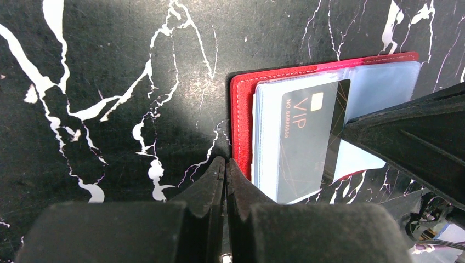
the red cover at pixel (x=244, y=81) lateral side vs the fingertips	Right
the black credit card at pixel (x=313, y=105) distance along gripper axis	2.5cm
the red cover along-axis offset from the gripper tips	2.3cm
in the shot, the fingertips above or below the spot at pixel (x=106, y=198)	Above
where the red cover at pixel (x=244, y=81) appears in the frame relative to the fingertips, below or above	Above
